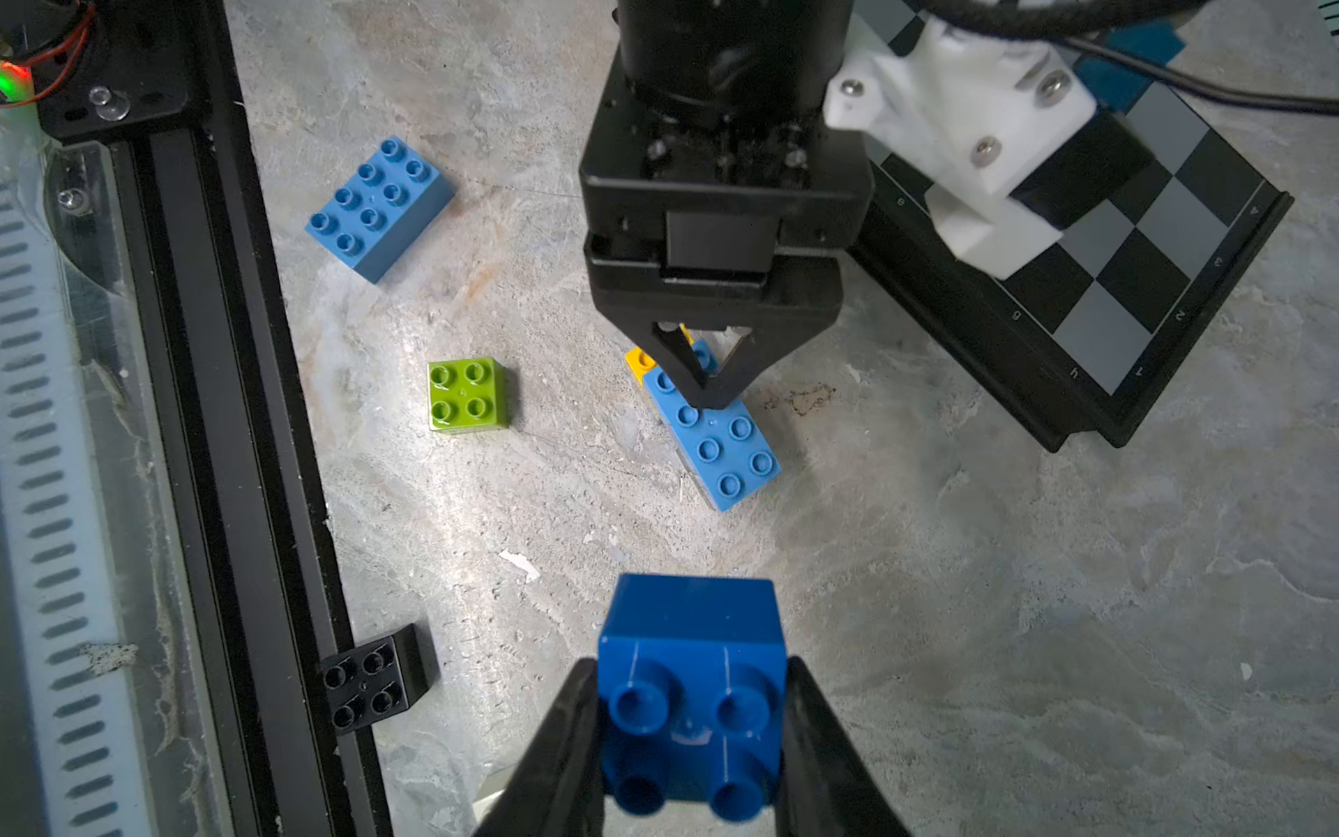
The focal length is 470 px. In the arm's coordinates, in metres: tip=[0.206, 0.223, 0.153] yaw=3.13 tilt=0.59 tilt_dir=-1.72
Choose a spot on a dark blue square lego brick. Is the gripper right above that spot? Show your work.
Dark blue square lego brick: pixel (693, 653)
Where the gripper would land: (685, 681)
Gap right in the picture ≈ -0.001 m
Gap up in the picture ≈ 0.012 m
Picture right, in the arm's axes = (cos(yaw), sin(yaw)) = (cos(3.13), sin(3.13)) = (-1.000, 0.012)
Picture up, in the arm's axes = (-sin(yaw), cos(yaw)) = (-0.012, -1.000)
Move = gap right * picture right + gap up * picture up = -0.001 * (-1.000, 0.012) + 0.012 * (-0.012, -1.000) = (0.001, -0.012) m
New position = tip + move = (0.206, 0.223) + (0.001, -0.012) = (0.207, 0.211) m
Length of the move = sqrt(0.001^2 + (-0.012)^2) = 0.012 m
Lined up (within 0.02 m)? 0.012 < 0.02, so yes
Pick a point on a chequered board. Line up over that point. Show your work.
Chequered board: pixel (1130, 289)
Where the gripper would land: (685, 681)
Gap right in the picture ≈ 0.242 m
Gap up in the picture ≈ 0.131 m
Picture right, in the arm's axes = (cos(yaw), sin(yaw)) = (cos(3.13), sin(3.13)) = (-1.000, 0.012)
Picture up, in the arm's axes = (-sin(yaw), cos(yaw)) = (-0.012, -1.000)
Move = gap right * picture right + gap up * picture up = 0.242 * (-1.000, 0.012) + 0.131 * (-0.012, -1.000) = (-0.244, -0.128) m
New position = tip + move = (0.206, 0.223) + (-0.244, -0.128) = (-0.038, 0.095) m
Length of the move = sqrt((-0.244)^2 + (-0.128)^2) = 0.276 m
Lined up already (within 0.02 m)? 0.276 >= 0.02, so no
